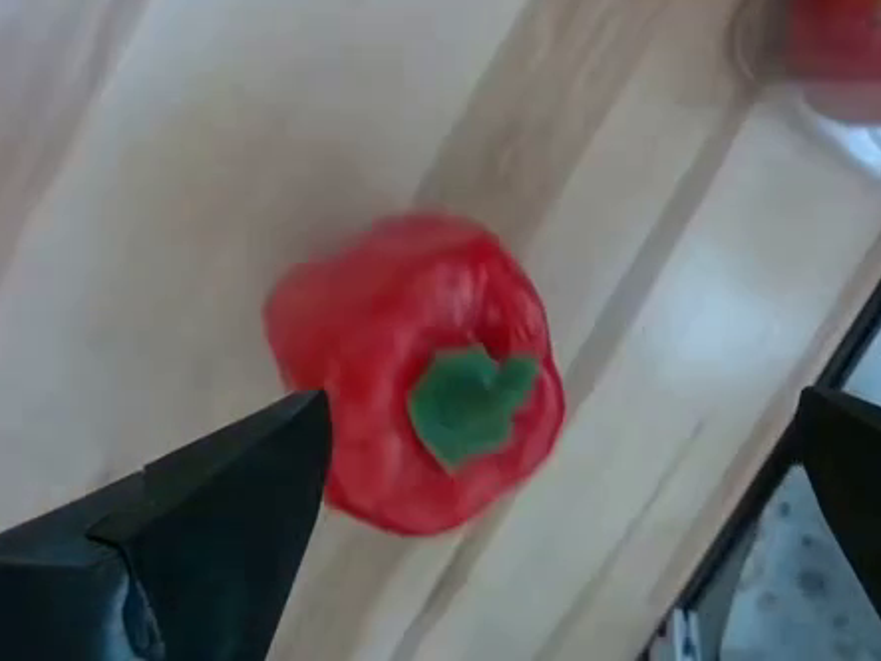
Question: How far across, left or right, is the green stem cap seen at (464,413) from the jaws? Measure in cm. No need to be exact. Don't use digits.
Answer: left by two centimetres

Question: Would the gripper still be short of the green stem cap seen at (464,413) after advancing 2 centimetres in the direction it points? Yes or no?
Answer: yes

